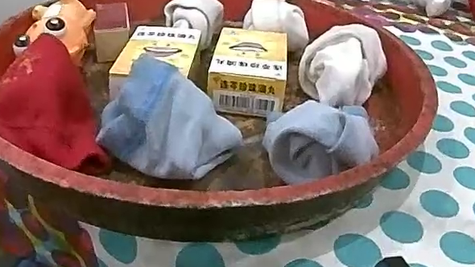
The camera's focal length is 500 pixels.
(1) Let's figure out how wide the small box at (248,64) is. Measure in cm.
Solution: Looks like 5.1 centimetres.
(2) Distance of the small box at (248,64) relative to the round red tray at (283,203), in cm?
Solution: They're about 14.7 centimetres apart.
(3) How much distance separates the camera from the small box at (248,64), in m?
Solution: I'd estimate 0.333 metres.
